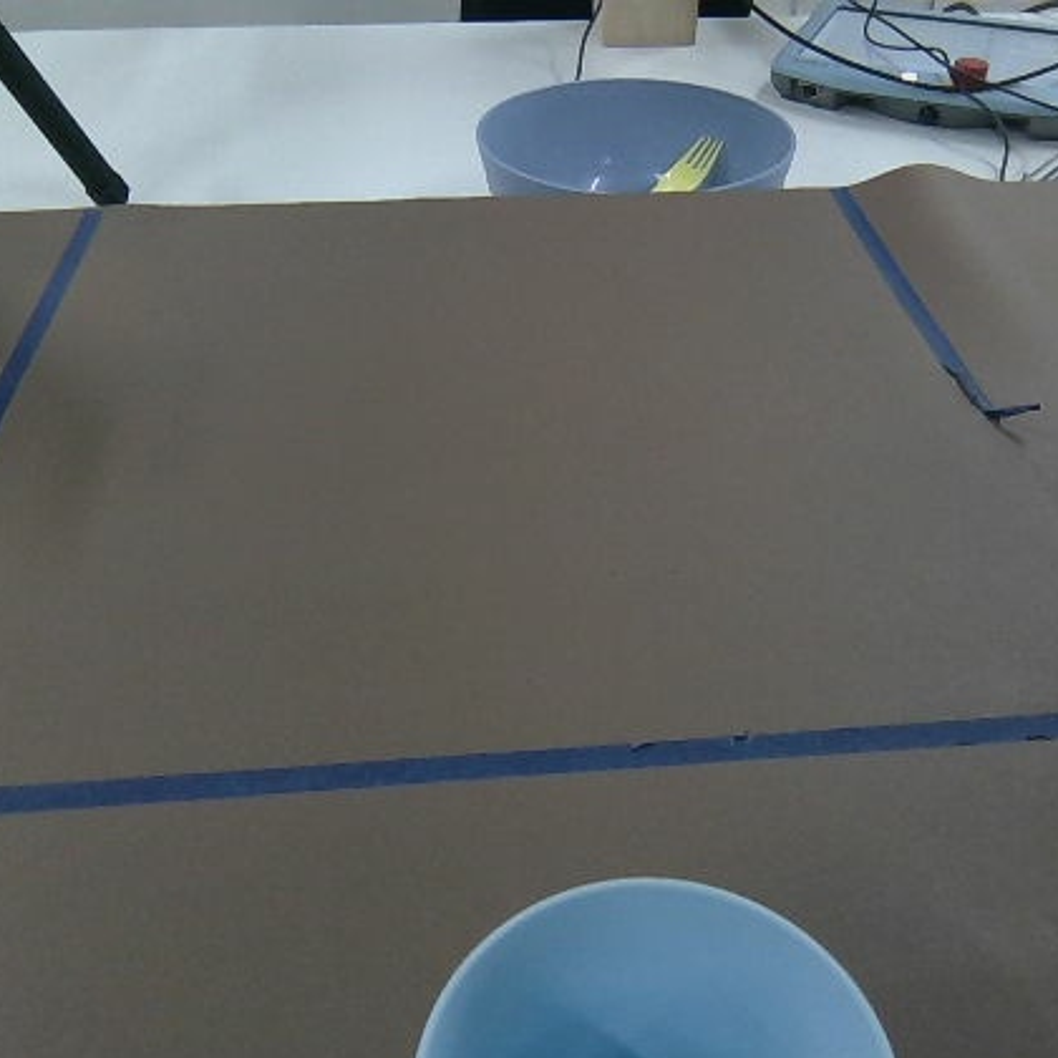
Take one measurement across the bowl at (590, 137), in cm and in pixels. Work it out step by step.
True size ≈ 19.5 cm
Edges: (477, 138), (792, 132)
Size in pixels = √((792 − 477)² + (138 − 132)²) = 315 px
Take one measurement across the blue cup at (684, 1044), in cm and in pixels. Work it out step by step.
True size ≈ 7.5 cm
Edges: (421, 1044), (887, 1044)
Size in pixels = 887 − 421 = 466 px
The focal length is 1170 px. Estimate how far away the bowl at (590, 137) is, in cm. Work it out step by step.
Depth = focal length × true size ÷ size in pixels = 1170 × 19.5 ÷ 315 = 72.4 cm
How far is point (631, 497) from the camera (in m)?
0.434
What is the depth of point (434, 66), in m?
1.085
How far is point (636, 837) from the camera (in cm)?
32.1
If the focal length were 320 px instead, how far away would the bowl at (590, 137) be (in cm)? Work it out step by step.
Depth = focal length × true size ÷ size in pixels = 320 × 19.5 ÷ 315 = 19.8 cm
